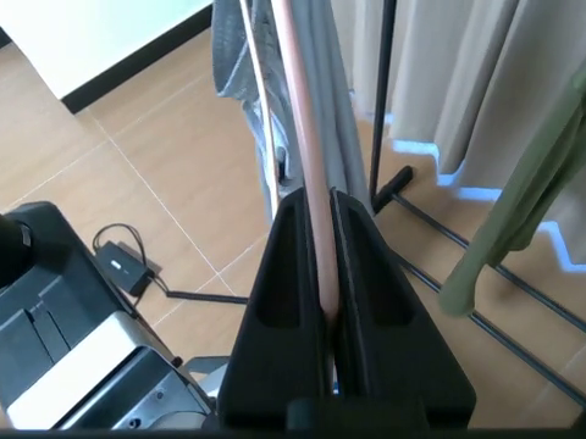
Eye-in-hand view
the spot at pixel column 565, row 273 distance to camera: 1.038 m
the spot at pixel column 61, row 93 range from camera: 1.699 m
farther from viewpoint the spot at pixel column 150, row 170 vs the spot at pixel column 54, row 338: The spot at pixel column 150, row 170
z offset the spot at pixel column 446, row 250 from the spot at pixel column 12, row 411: 0.757 m
